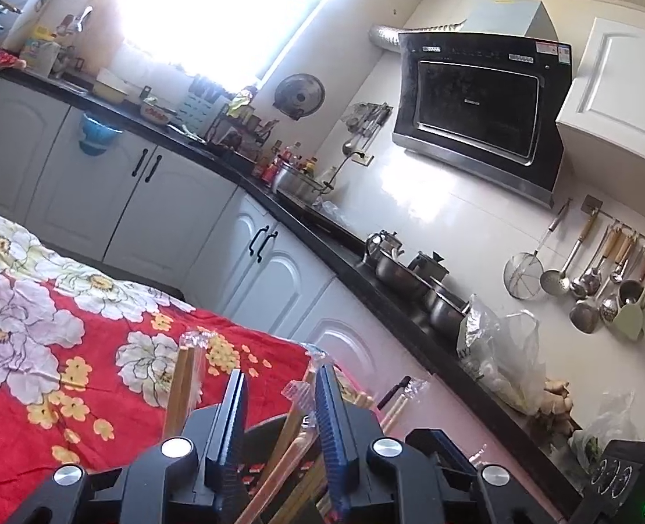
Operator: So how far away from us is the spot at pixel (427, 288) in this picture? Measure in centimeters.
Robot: 91.3cm.
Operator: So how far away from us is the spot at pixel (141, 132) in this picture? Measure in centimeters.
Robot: 123.6cm.
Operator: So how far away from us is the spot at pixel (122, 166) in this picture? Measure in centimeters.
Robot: 124.6cm.
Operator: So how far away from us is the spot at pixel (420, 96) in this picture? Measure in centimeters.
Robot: 152.5cm.
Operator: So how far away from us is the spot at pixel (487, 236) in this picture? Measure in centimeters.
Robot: 126.2cm.
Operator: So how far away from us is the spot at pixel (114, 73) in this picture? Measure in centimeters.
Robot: 144.7cm.
